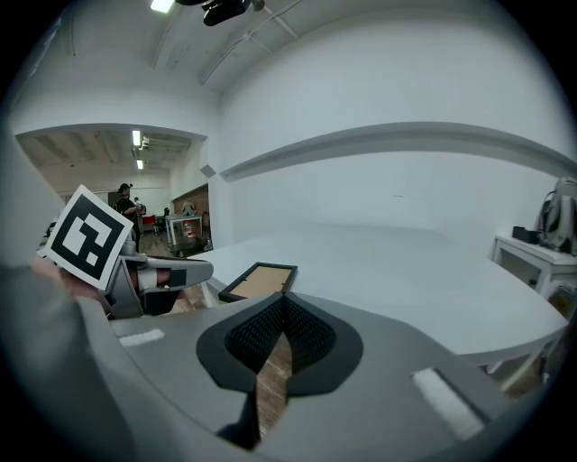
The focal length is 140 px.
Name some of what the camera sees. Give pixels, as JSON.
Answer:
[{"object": "person", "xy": [126, 203]}]

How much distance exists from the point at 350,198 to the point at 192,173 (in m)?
3.426

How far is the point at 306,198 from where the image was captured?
1.209 m

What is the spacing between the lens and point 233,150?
156.8 centimetres

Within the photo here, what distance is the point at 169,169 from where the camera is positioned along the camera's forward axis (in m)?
4.477

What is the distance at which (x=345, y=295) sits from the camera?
0.220m

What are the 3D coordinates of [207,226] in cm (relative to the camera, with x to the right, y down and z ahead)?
(-165.8, -1.5, 260.4)

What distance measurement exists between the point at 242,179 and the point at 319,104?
1.281 meters

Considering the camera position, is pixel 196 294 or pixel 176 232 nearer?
pixel 196 294

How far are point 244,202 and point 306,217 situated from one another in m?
0.945

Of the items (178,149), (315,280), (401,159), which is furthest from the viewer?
(178,149)

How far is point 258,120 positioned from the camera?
124.5 cm

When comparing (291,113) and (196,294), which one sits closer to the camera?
(291,113)

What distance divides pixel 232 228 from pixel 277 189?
3.537 feet

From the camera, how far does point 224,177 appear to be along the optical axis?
1.922 meters

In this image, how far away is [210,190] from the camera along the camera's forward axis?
2.009m

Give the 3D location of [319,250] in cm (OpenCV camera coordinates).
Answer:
(11.0, 7.9, 46.1)

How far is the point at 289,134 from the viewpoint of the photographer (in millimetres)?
1054
